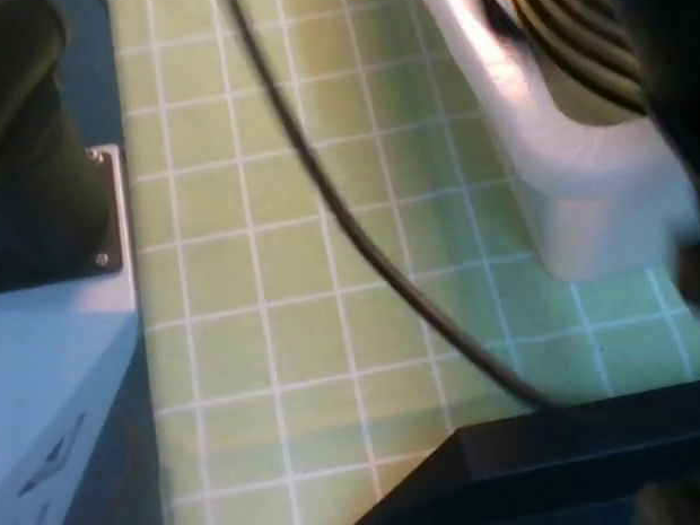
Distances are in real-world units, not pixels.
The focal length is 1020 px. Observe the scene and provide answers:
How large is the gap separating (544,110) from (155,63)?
0.917 feet

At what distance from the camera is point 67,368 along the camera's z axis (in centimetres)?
51.0

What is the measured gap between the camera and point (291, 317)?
49.0cm

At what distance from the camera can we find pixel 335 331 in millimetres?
485

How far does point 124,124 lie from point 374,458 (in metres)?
0.236

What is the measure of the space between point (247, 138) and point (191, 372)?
0.450 feet

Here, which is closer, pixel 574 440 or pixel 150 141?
pixel 574 440

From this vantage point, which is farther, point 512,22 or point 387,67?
point 387,67

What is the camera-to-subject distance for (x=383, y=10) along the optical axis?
1.923ft

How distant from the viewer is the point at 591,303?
0.485 m

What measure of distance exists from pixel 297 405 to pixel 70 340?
127 mm

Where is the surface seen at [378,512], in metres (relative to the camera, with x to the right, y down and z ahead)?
(0.012, 0.105, 0.426)

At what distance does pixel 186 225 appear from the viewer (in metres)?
0.522

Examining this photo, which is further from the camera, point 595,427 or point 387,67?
point 387,67

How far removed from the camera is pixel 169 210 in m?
0.529

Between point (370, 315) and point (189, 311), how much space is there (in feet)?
0.291

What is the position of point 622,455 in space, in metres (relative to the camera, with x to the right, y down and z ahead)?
(0.116, 0.082, 0.433)

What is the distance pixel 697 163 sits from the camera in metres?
0.243

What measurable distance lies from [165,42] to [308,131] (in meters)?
0.109

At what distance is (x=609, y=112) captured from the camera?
0.433m

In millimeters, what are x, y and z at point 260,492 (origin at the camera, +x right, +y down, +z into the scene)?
(-39, 101, 448)
